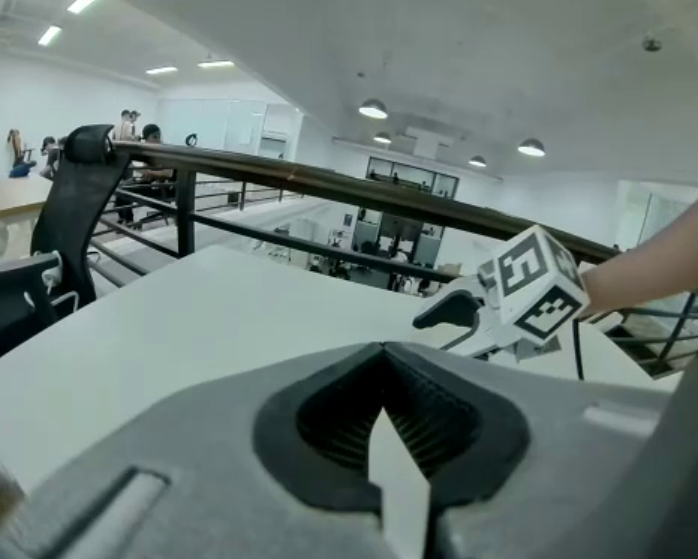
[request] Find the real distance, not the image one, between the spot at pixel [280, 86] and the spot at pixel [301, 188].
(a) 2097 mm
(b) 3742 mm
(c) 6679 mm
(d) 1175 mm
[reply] (b)
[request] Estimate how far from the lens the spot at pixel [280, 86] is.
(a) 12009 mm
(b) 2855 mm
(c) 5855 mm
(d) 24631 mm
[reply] (b)
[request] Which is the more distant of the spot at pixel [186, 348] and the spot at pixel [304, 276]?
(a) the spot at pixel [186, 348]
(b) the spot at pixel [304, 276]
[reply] (b)
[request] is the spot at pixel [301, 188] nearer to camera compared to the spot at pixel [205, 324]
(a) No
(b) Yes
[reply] (a)
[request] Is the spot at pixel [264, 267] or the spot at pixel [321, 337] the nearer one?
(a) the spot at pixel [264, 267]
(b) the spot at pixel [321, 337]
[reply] (b)
